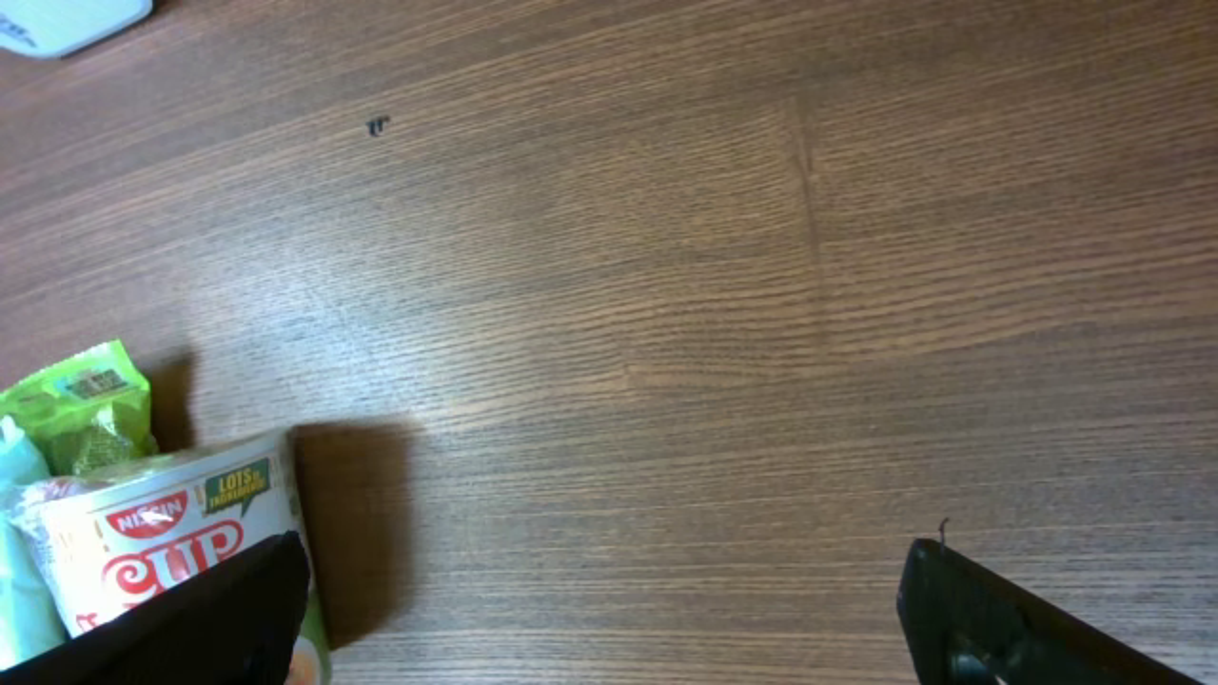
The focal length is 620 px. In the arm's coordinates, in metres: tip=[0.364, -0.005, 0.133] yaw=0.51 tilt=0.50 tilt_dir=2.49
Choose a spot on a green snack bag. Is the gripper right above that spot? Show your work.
Green snack bag: at (78, 406)
Spot straight below the gripper: (685, 443)
Error right in the image ≈ -0.276 m
Error up in the image ≈ 0.010 m
Image right, in the arm's axes = (cos(yaw), sin(yaw)) = (cos(0.51), sin(0.51)) = (0.873, 0.488)
Image up, in the arm's axes = (-sin(yaw), cos(yaw)) = (-0.488, 0.873)
Move = error right × image right + error up × image up = -0.276 × (0.873, 0.488) + 0.010 × (-0.488, 0.873) = (-0.246, -0.126) m
Goal = tip + move = (0.364, -0.005) + (-0.246, -0.126) = (0.118, -0.131) m
Length of the move = √((-0.246)² + (-0.126)²) = 0.276 m
Lined up (within 0.02 m)? 0.276 ≥ 0.02, so no
